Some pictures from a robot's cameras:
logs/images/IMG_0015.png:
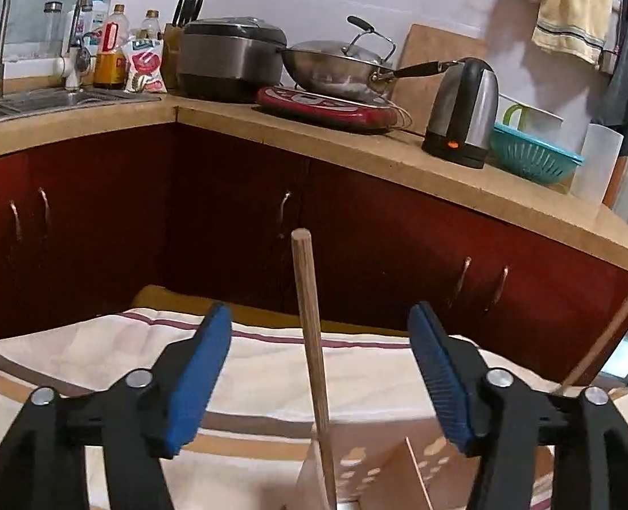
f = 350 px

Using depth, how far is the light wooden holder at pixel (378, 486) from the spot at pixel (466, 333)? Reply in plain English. My estimate is 485 millimeters.
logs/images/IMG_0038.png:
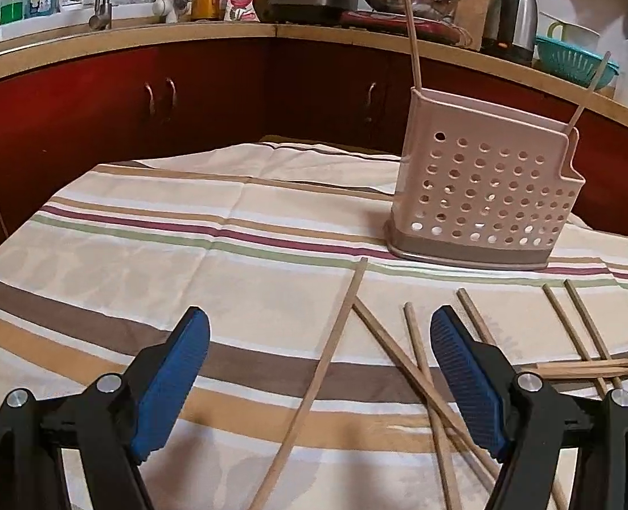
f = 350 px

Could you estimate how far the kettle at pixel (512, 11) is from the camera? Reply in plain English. Estimated at 583 millimeters.
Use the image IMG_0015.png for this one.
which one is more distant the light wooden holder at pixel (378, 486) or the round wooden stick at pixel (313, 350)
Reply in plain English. The light wooden holder sits farther back.
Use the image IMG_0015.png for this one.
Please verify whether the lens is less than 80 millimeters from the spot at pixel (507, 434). yes
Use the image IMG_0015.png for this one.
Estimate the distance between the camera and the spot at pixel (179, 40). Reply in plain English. Close to 856 millimeters.
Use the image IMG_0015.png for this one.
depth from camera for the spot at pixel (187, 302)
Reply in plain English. 463 millimeters.
